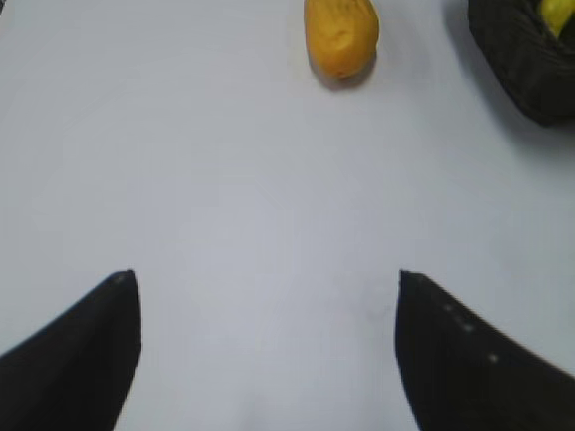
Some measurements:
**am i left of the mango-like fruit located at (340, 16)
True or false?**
true

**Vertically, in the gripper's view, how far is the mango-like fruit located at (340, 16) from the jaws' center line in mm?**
53 mm up

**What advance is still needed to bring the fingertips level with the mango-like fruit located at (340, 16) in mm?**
~339 mm

